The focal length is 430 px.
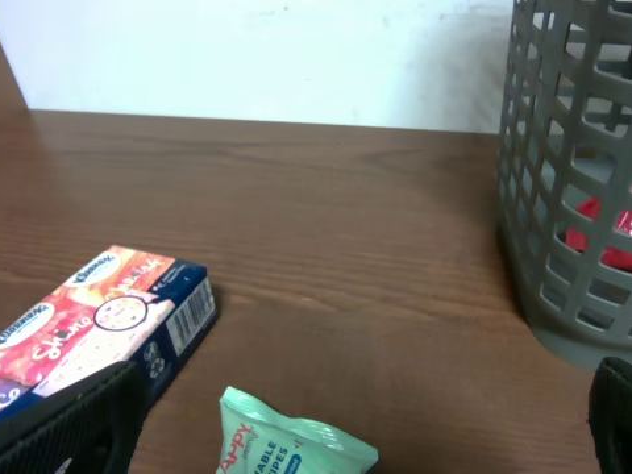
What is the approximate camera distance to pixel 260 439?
8.01 inches

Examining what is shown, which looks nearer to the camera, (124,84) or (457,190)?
(457,190)

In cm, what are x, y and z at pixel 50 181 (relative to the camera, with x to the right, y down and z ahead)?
(-29.2, -6.2, 49.1)

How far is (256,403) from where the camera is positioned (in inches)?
9.15

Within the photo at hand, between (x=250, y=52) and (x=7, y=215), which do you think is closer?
(x=7, y=215)

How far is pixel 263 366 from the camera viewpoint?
279 millimetres

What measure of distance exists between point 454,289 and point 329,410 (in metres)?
0.141

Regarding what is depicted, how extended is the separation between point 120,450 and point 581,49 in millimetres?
244

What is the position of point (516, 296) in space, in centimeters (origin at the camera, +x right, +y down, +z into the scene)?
(15.5, 4.6, 31.9)

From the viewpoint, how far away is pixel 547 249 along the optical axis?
23.9 centimetres

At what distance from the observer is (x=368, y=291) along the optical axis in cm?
33.1

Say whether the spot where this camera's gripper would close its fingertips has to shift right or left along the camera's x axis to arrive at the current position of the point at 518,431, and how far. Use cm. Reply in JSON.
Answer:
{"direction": "right", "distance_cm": 10.9}

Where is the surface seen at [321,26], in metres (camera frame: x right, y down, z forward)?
(0.008, -0.261, 0.530)

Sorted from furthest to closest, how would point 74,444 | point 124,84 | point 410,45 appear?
1. point 124,84
2. point 410,45
3. point 74,444

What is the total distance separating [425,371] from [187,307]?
0.511 ft

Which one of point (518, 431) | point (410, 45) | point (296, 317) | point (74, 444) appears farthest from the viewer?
point (410, 45)

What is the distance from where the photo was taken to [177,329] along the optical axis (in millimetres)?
265

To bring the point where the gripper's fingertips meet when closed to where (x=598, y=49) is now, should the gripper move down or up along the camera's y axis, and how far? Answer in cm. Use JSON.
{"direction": "up", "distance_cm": 11.2}

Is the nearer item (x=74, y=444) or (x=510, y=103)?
(x=74, y=444)

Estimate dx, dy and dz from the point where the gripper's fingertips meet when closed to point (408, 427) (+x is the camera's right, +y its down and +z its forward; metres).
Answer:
(0.047, 0.075, 0.145)

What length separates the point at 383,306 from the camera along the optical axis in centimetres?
31.7

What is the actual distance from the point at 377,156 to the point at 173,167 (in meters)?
0.241

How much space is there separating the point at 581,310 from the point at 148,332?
249 millimetres

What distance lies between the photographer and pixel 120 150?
0.547 metres

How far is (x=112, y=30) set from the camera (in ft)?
1.915

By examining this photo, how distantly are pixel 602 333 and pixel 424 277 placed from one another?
135 millimetres

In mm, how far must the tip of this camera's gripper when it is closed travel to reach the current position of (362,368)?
188
